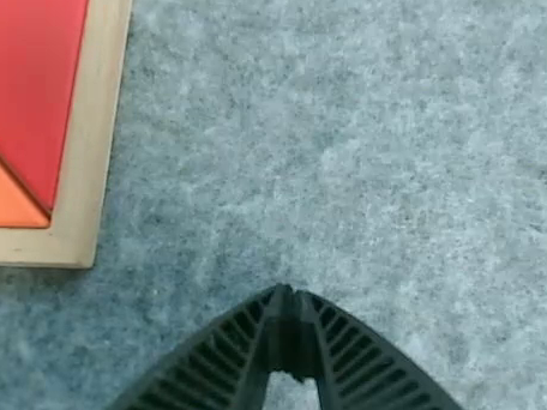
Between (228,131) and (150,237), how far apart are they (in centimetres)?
3.8

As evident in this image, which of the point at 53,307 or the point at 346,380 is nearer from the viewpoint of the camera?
the point at 346,380

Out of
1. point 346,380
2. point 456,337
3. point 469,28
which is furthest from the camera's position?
point 469,28

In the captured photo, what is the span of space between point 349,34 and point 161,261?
9.1cm

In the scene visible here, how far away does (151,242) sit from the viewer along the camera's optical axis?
156 mm

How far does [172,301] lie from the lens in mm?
151

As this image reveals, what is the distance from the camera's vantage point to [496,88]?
16.2 centimetres

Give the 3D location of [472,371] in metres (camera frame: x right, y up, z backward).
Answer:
(0.053, -0.045, -0.141)

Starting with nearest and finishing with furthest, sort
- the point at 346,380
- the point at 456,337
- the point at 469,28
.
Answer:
the point at 346,380 < the point at 456,337 < the point at 469,28

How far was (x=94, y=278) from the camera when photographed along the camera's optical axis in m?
0.15

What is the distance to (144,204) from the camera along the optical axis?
15.9 centimetres

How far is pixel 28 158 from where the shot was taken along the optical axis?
0.16m

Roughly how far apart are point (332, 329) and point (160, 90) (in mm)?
96

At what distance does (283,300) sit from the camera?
120 millimetres

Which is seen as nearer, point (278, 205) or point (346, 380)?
point (346, 380)

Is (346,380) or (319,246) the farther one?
(319,246)

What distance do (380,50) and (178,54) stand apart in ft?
0.21

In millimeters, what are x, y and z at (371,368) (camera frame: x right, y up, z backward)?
(17, -29, -96)

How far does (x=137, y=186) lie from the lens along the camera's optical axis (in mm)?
161

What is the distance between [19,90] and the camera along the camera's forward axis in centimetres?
16.1

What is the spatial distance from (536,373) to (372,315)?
1.82 inches

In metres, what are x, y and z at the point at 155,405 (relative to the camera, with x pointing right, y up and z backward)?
(-0.019, -0.032, -0.091)

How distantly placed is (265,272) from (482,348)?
63 millimetres
